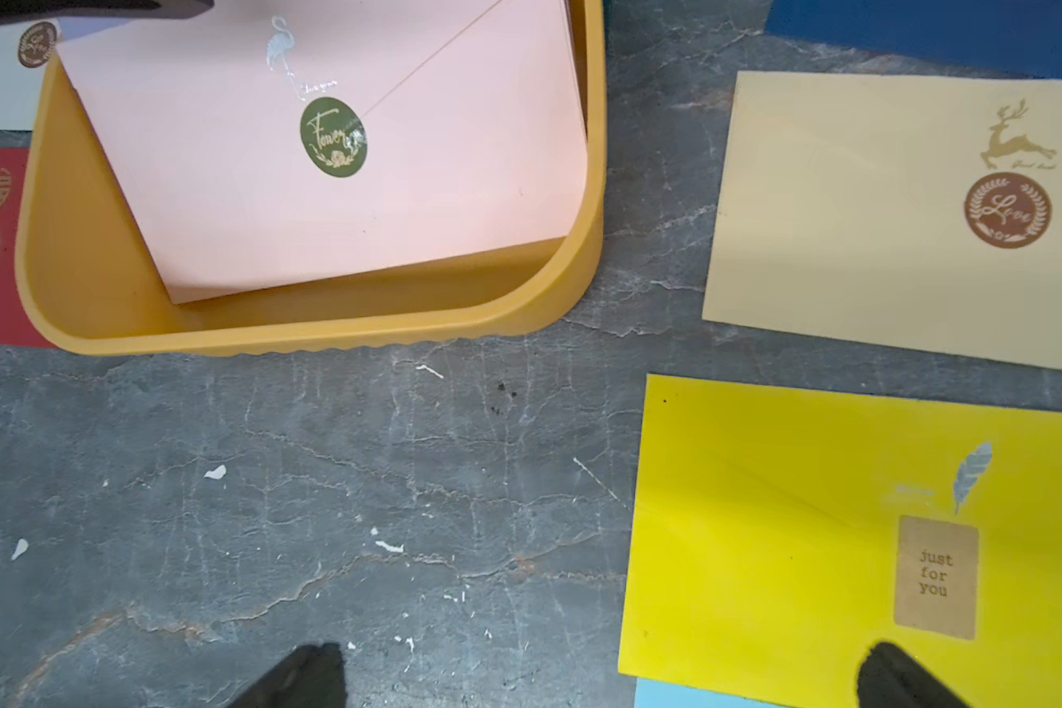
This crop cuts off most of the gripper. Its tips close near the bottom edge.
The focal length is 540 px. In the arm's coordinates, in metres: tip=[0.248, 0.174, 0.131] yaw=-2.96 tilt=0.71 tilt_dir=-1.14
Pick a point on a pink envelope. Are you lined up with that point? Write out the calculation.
Pink envelope: at (423, 27)
Where the gripper would land, going straight down: (664, 574)
Error right in the image ≈ -0.085 m
Error up in the image ≈ 0.194 m
Image right, in the arm's axes = (cos(yaw), sin(yaw)) = (cos(-2.96), sin(-2.96)) = (-0.984, -0.181)
Image up, in the arm's axes = (-sin(yaw), cos(yaw)) = (0.181, -0.984)
Move = error right × image right + error up × image up = -0.085 × (-0.984, -0.181) + 0.194 × (0.181, -0.984) = (0.119, -0.176) m
Goal = tip + move = (0.248, 0.174) + (0.119, -0.176) = (0.367, -0.002) m
Distance to move = √(0.119² + (-0.176)²) = 0.212 m
Lined up (within 0.02 m)? 0.212 ≥ 0.02, so no
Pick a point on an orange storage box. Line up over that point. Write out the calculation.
Orange storage box: at (91, 288)
Where the gripper would land, going straight down: (664, 574)
Error right in the image ≈ -0.245 m
Error up in the image ≈ 0.108 m
Image right, in the arm's axes = (cos(yaw), sin(yaw)) = (cos(-2.96), sin(-2.96)) = (-0.984, -0.181)
Image up, in the arm's axes = (-sin(yaw), cos(yaw)) = (0.181, -0.984)
Move = error right × image right + error up × image up = -0.245 × (-0.984, -0.181) + 0.108 × (0.181, -0.984) = (0.261, -0.062) m
Goal = tip + move = (0.248, 0.174) + (0.261, -0.062) = (0.509, 0.112) m
Distance to move = √(0.261² + (-0.062)²) = 0.268 m
Already lined up (within 0.02 m)? 0.268 ≥ 0.02, so no
